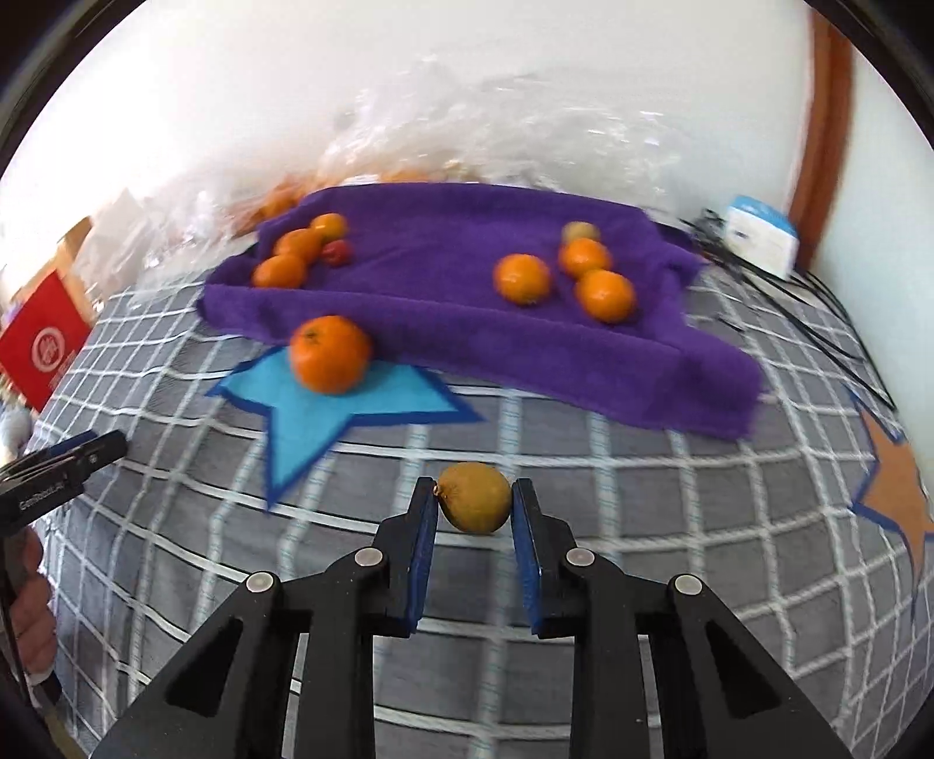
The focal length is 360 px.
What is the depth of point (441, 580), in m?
0.121
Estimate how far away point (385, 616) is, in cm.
6.0
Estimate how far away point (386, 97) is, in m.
0.304
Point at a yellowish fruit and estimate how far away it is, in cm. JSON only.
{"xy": [474, 496], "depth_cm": 10.6}
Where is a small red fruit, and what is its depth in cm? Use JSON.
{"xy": [335, 254], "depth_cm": 25.1}
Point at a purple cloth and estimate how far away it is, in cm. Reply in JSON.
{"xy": [429, 246], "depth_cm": 27.3}
